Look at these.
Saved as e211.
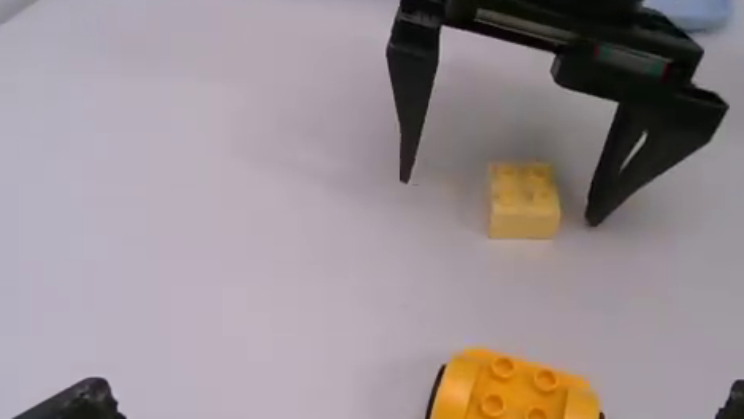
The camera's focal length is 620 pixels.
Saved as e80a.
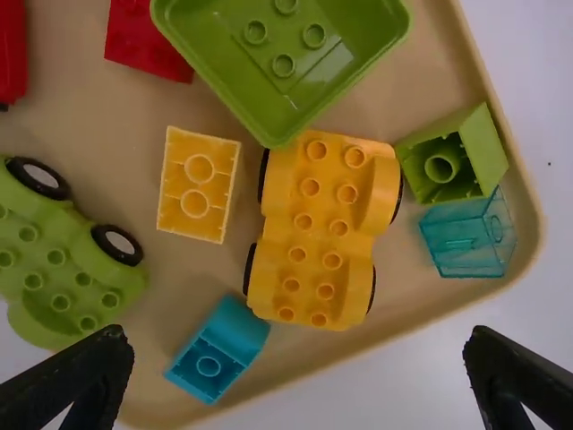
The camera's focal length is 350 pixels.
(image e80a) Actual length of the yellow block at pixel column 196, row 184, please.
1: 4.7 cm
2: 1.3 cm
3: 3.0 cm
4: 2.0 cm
1
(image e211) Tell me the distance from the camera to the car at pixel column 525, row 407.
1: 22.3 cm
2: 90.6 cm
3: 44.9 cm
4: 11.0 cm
1
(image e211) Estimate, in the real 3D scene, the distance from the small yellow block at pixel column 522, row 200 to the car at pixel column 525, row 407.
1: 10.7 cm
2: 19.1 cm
1
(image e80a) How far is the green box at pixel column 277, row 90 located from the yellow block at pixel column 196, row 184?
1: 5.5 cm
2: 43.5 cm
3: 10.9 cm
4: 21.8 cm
1
